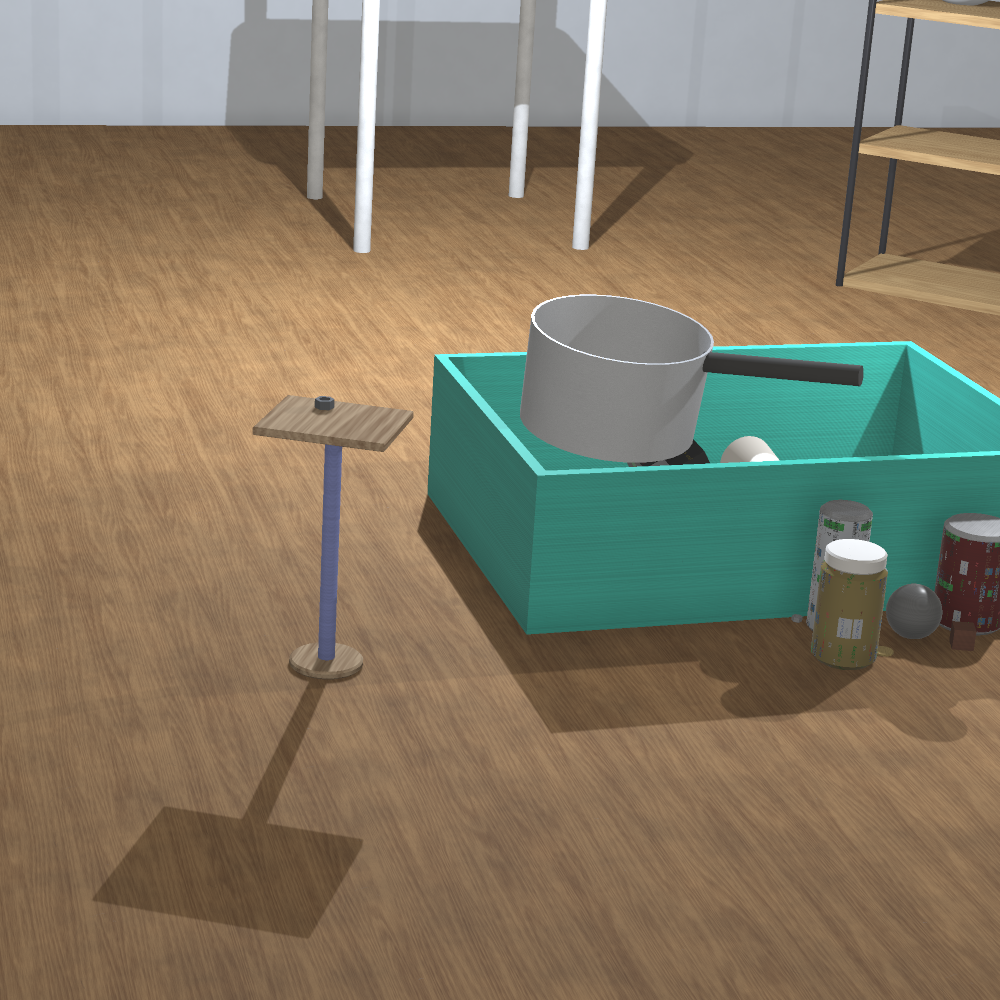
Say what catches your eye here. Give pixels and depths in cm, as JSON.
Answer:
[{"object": "block", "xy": [962, 636], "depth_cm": 220.0}, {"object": "can", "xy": [970, 572], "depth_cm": 221.5}]

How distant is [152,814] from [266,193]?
7.486 ft

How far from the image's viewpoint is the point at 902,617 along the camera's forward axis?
219.6cm

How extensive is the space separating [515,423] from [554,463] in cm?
7.3

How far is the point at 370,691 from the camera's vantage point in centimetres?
203.5

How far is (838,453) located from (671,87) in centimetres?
222.7

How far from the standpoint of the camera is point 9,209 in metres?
3.697

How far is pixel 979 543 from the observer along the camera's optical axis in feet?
7.227

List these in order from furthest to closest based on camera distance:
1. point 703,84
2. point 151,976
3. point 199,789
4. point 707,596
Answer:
point 703,84 → point 707,596 → point 199,789 → point 151,976

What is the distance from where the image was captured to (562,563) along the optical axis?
7.087ft

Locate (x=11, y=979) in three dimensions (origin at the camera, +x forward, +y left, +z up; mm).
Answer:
(1560, 351, -345)

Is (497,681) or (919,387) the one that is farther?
(919,387)

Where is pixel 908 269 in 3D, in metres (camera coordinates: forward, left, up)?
(3.615, -0.680, 0.384)

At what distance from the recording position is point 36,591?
7.235ft

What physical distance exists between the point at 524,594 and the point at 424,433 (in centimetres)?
59.7

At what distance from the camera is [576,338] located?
8.044 feet

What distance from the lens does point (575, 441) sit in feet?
7.594

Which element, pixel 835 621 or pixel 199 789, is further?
pixel 835 621
